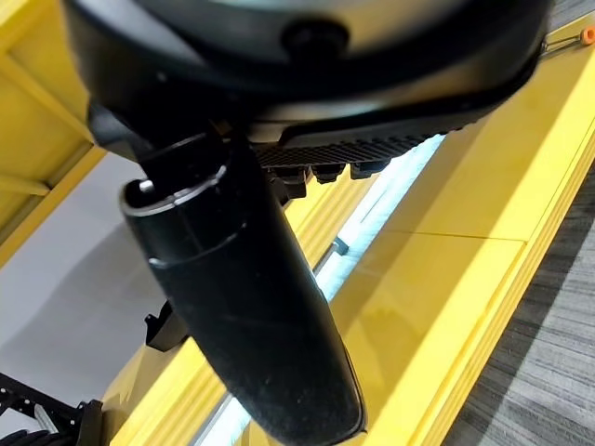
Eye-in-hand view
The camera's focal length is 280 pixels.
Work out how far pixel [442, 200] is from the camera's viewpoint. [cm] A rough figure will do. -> 80
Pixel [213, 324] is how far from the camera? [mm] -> 70
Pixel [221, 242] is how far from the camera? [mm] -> 64
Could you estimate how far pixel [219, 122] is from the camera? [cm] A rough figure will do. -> 6
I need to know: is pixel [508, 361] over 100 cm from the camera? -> no
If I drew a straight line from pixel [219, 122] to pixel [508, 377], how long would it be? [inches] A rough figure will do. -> 31
